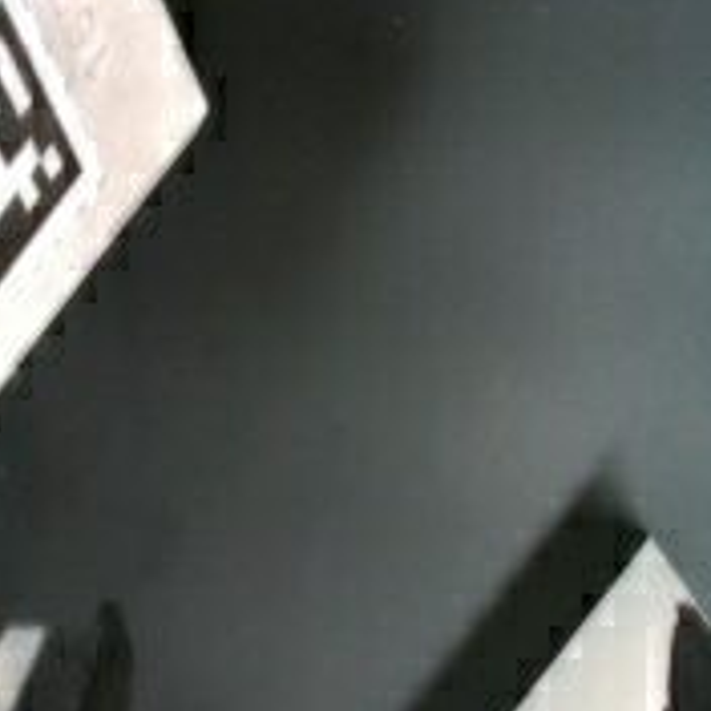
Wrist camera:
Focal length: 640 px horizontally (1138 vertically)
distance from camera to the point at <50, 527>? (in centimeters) 15.4 centimetres from the camera.
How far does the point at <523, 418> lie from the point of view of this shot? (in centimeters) Somewhere near 16.1 centimetres.
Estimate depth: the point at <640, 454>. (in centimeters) Roughly 16.5 centimetres.
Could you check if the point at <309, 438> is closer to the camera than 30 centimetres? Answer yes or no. yes
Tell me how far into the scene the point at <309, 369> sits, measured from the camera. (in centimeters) I'd estimate 15.4 centimetres.
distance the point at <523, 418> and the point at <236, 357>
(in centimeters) I'd say 7.2 centimetres.
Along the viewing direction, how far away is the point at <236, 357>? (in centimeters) Around 15.2 centimetres.
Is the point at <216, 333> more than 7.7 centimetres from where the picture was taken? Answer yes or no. yes
